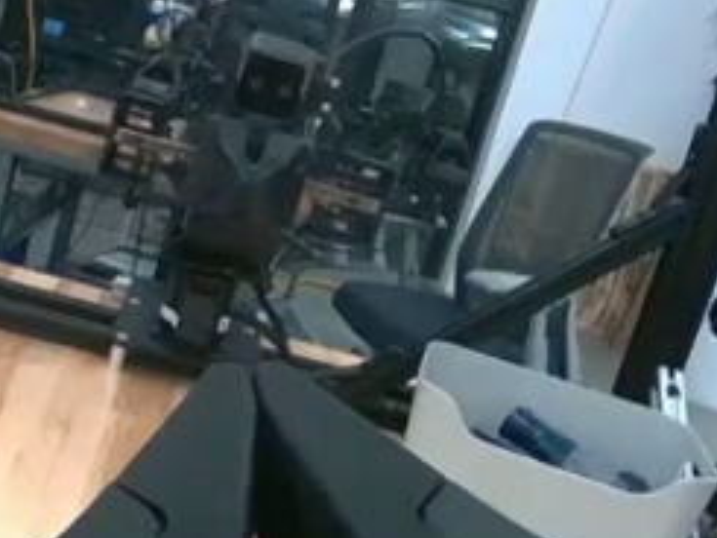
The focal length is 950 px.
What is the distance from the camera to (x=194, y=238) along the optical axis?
2.467 ft

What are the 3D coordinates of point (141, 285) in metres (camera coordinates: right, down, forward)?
(-0.190, 0.014, 0.813)

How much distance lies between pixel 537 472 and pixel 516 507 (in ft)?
0.10

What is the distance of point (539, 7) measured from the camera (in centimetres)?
477.7

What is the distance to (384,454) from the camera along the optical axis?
0.08m

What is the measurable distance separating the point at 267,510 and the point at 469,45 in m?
4.94

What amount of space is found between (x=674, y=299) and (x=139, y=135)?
1.478 feet

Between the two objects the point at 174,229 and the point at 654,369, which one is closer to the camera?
the point at 174,229

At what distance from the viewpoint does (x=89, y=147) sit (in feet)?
6.52

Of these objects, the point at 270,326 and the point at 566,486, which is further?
the point at 270,326

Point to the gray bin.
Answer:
(548,516)

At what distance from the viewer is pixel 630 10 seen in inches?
188.85

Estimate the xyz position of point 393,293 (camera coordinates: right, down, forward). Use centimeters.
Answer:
(8.8, 7.0, 281.7)

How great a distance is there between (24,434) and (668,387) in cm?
51.0

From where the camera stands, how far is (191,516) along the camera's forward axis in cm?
6.8

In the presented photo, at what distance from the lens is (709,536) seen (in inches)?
33.51

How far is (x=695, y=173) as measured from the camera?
0.80 metres

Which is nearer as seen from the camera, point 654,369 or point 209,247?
point 209,247
